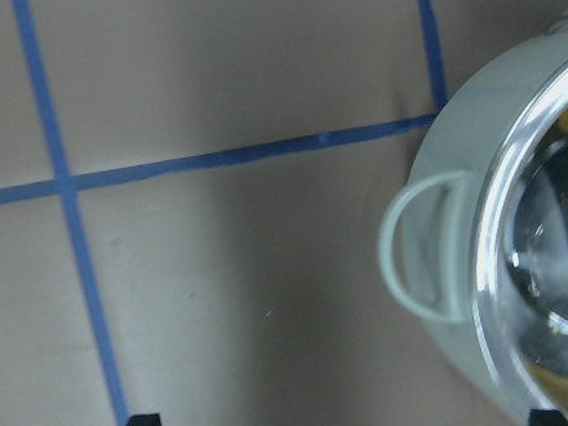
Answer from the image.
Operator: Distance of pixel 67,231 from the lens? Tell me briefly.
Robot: It's 15.2in away.
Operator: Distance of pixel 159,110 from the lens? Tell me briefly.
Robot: It's 14.9in away.
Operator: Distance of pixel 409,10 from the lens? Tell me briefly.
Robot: It's 14.8in away.
